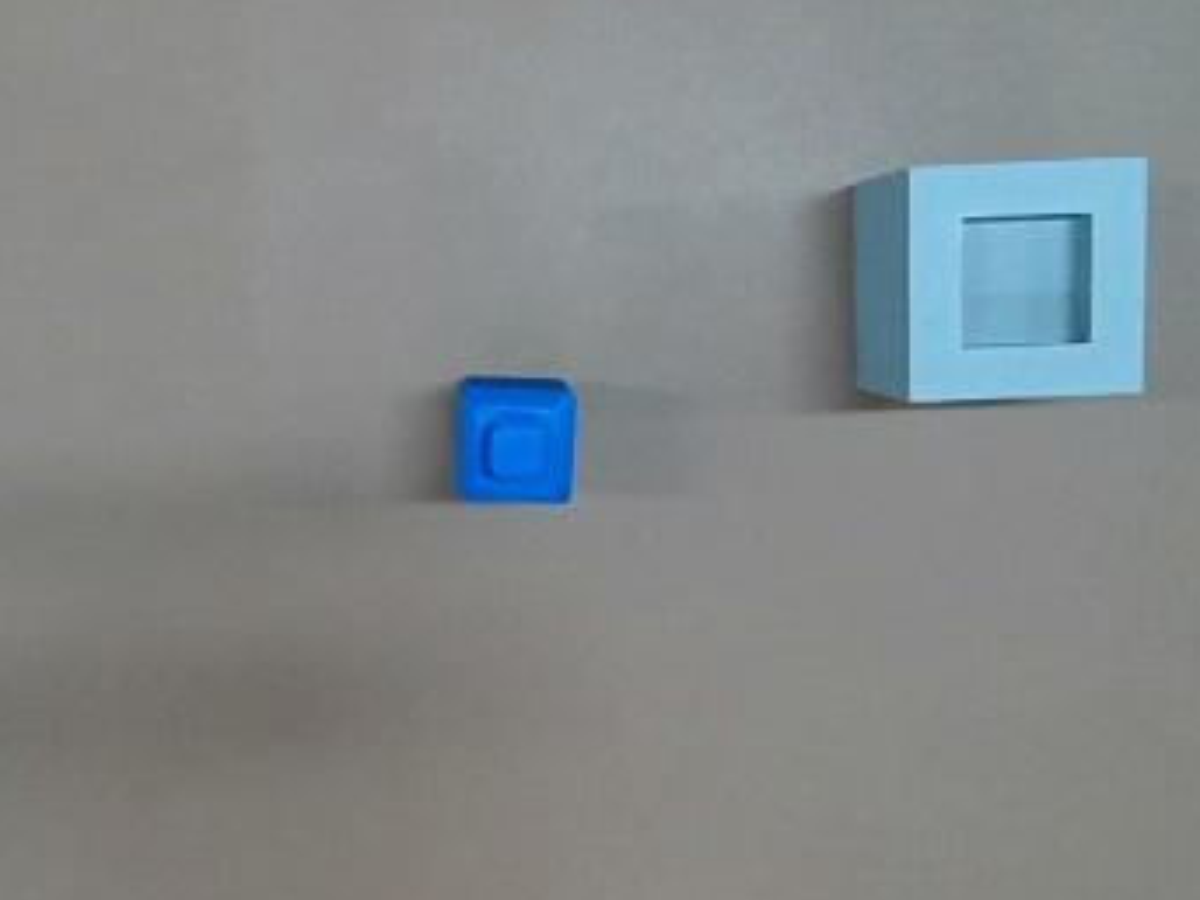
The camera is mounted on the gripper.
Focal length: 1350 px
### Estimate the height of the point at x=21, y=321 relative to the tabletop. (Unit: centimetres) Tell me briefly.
It's 0.0 centimeters up.

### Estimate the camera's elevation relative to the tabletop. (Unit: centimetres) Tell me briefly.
The camera is at 60.5 centimeters.

